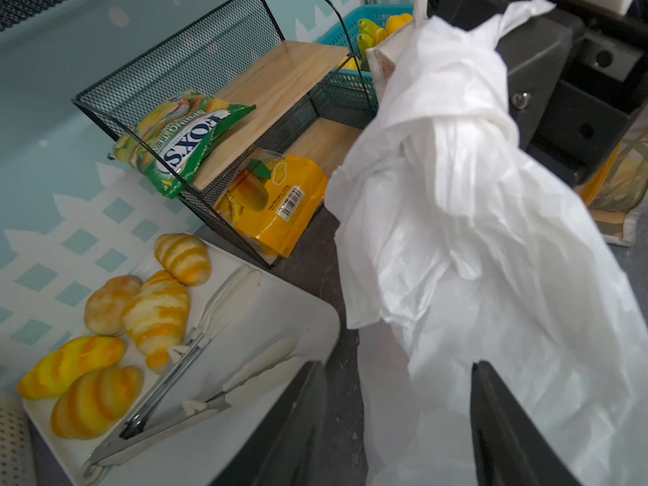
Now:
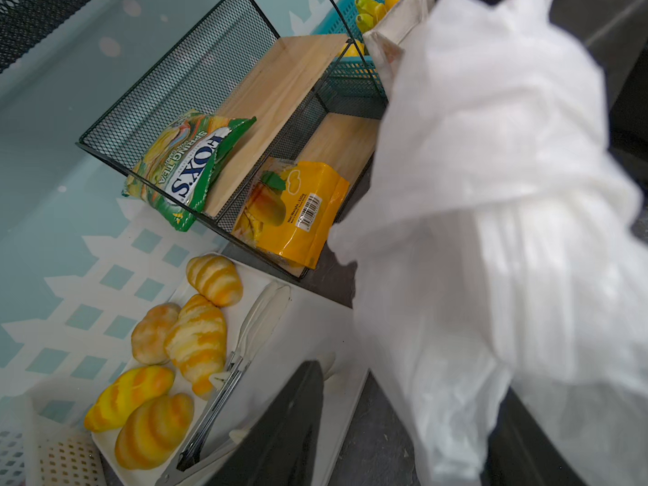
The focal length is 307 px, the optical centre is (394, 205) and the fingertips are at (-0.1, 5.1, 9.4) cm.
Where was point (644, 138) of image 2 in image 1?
[559, 146]
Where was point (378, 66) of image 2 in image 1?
[374, 80]
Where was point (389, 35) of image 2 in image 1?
[388, 54]
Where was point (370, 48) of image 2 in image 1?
[370, 63]
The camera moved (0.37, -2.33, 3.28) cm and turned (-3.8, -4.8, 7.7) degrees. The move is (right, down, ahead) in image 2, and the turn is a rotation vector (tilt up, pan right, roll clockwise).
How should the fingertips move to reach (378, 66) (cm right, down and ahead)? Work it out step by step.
In image 1: (374, 80)
Lens distortion: small
Without the rotation = (374, 80) rotated by (3.8, 4.8, -7.7) degrees = (381, 58)
Shift in y = 58 - 66 = -8 px, too small to triangulate
Depth by eye: about 29.0 cm
Right of the camera: about -1.6 cm
Down from the camera: about -12.2 cm
Offset = (right, down, depth) - fingertips = (-1.6, -12.2, 29.0) - (-0.1, 5.1, 9.4) = (-1.5, -17.3, 19.6) cm
Would the fingertips close on that exact spot? no
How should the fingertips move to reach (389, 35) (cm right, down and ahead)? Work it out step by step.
In image 1: (388, 54)
Lens distortion: small
Without the rotation = (388, 54) rotated by (3.8, 4.8, -7.7) degrees = (392, 29)
Shift in y = 29 - 35 = -6 px, too small to triangulate
Depth by eye: about 27.9 cm
Right of the camera: about -0.6 cm
Down from the camera: about -14.4 cm
Offset = (right, down, depth) - fingertips = (-0.6, -14.4, 27.9) - (-0.1, 5.1, 9.4) = (-0.5, -19.5, 18.5) cm
Would the fingertips close on that exact spot? no
